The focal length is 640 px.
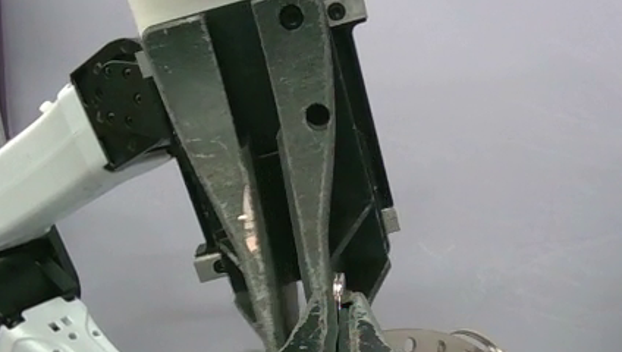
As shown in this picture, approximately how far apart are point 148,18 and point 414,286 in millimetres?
558

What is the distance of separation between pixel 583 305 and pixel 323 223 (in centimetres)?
62.4

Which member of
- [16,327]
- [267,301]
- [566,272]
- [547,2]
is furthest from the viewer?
[566,272]

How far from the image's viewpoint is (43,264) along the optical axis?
0.483 m

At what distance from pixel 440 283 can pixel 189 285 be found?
284mm

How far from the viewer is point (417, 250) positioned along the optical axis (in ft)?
2.315

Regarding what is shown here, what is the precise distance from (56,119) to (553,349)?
1.974 ft

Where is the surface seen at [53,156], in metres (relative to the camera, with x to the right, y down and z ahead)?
(-0.150, -0.011, 0.383)

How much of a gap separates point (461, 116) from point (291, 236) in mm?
517

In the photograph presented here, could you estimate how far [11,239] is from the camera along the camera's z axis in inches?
17.34

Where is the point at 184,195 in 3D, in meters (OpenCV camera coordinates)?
(-0.135, 0.023, 0.694)

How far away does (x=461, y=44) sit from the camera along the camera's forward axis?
66.7 centimetres

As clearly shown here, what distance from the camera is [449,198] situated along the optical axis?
0.694 meters

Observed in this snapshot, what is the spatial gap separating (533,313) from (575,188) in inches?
5.97

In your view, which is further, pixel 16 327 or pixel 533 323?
pixel 533 323

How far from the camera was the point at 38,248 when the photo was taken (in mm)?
485

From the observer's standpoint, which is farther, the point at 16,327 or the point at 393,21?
the point at 393,21

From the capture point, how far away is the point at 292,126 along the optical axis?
0.198 m

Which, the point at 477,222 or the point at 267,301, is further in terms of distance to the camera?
the point at 477,222

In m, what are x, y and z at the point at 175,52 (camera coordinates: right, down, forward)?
(-0.042, -0.038, 0.204)

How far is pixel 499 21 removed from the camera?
2.174ft

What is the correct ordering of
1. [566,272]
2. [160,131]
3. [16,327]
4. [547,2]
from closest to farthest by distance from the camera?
[160,131]
[16,327]
[547,2]
[566,272]

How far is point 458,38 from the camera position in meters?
0.666
